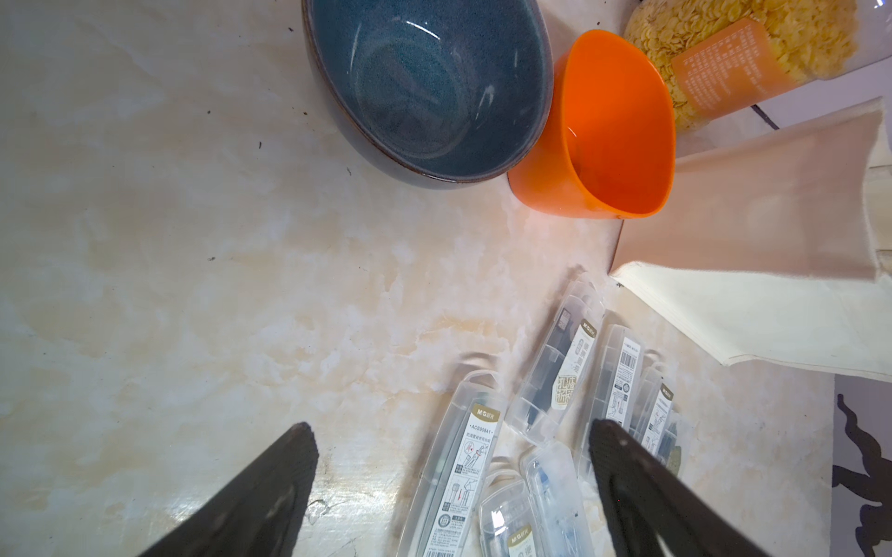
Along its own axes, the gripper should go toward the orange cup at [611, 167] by 137 mm right and 40 mm up.
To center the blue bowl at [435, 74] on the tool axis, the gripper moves 10 mm left and 103 mm up.
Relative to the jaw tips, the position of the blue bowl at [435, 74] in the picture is higher.
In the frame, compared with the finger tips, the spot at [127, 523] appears lower.
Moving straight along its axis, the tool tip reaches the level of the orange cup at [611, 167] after 210 mm.
